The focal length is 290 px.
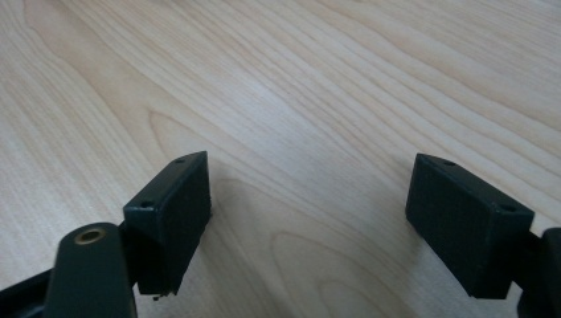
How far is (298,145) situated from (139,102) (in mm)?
74

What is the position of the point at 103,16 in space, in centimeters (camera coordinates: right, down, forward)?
(-9.7, -7.9, 15.8)

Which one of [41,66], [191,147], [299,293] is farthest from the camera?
[41,66]

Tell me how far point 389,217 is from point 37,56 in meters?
0.181

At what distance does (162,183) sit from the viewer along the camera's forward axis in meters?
0.072

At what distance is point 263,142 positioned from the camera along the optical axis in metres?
0.119

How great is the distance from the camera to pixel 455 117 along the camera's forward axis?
0.125 meters

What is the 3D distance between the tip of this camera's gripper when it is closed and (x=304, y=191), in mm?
6

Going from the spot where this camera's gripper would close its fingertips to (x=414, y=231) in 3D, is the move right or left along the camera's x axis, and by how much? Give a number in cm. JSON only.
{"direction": "right", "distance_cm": 3.9}

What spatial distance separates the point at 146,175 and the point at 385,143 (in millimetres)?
97

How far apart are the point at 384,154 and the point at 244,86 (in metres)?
0.069

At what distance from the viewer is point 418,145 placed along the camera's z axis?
0.386 feet

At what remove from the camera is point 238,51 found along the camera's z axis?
0.474ft

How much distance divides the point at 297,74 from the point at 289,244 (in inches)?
3.12

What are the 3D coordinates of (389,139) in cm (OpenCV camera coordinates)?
(4.6, -0.8, 11.9)

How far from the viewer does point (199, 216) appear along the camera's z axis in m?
0.084

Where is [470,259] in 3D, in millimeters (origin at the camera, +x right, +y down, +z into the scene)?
(45, 23, 67)

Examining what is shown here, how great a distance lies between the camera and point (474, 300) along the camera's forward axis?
3.56 inches

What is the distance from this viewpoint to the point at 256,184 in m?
0.110

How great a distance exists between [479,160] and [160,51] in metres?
0.154

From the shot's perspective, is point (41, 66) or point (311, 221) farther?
point (41, 66)

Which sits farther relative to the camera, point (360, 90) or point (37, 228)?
point (360, 90)

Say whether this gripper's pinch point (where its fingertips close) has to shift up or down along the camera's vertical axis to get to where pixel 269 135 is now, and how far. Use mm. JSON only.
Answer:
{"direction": "up", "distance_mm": 18}

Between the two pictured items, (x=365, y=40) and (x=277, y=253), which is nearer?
(x=277, y=253)

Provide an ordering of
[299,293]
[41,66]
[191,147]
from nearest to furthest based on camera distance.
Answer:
[299,293] → [191,147] → [41,66]

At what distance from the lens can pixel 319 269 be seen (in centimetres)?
9.5

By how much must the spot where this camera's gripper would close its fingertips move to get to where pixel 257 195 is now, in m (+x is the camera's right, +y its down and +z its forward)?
(-0.017, 0.005, -0.005)
